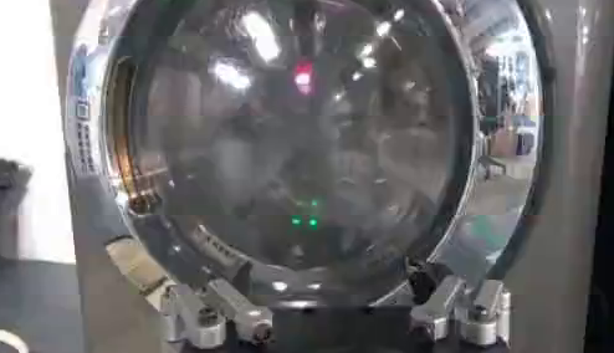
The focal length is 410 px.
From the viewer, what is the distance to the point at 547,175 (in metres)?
0.45

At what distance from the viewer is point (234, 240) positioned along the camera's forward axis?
0.58m

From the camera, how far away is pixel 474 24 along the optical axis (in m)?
0.42

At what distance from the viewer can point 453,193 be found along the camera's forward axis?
0.47 metres

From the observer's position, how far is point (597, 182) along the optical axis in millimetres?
462

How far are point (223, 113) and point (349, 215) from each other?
217 millimetres

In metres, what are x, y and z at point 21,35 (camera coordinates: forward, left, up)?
(1.503, 1.047, 0.517)

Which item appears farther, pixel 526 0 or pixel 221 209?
pixel 221 209

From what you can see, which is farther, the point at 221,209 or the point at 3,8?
the point at 3,8

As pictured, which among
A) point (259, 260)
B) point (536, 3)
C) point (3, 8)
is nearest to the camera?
point (536, 3)

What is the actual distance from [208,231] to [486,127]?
1.263ft

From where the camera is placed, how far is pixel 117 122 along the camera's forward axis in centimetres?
52.8

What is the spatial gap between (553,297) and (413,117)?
274 mm

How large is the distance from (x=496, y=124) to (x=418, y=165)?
0.10 m

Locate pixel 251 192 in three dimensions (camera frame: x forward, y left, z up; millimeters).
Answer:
(575, 77, -22)

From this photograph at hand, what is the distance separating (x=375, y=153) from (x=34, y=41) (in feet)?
5.02

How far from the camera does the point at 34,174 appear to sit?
5.277 feet

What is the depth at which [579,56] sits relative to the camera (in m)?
0.42

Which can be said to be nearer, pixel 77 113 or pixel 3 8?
pixel 77 113

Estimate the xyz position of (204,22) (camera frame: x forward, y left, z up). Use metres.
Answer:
(0.516, 0.129, 0.192)

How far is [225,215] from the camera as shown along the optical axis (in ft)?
1.92

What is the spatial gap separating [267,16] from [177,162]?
22.9cm

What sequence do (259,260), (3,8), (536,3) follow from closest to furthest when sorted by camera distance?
(536,3) → (259,260) → (3,8)
